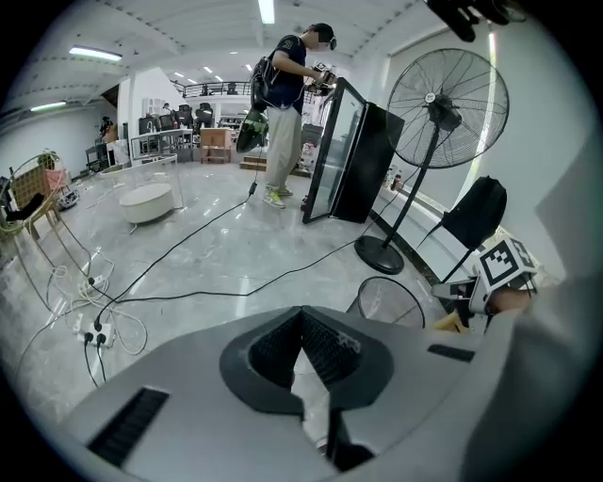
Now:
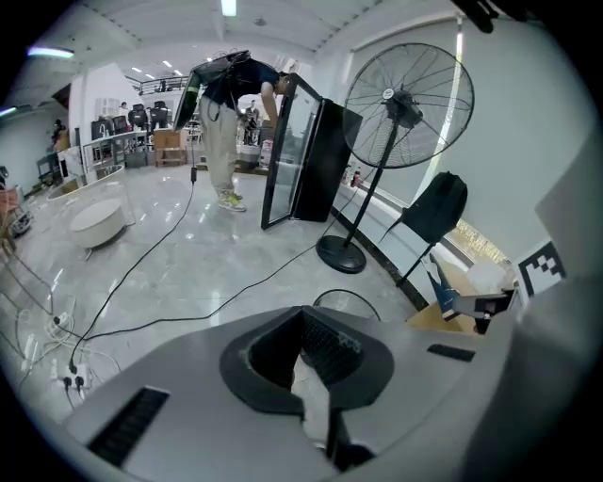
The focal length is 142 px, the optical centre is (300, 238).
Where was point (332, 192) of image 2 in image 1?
[372, 195]
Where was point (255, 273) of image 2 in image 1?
[296, 261]
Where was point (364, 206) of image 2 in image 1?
[404, 210]
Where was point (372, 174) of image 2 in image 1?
[413, 178]
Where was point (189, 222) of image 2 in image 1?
[235, 211]
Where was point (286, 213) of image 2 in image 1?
[326, 211]
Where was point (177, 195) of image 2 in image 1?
[223, 188]
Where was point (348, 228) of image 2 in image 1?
[386, 231]
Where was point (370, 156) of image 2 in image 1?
[415, 157]
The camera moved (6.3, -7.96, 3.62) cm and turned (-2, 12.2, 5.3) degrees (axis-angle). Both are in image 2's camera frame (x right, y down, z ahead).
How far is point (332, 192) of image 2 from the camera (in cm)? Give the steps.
Same point in image 1: (372, 195)
Lens distortion: too large to triangulate
Depth by eye ≈ 128.4 cm
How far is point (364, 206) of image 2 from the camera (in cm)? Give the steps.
Same point in image 1: (404, 210)
Lens distortion: too large to triangulate
Depth by eye ≈ 87.0 cm
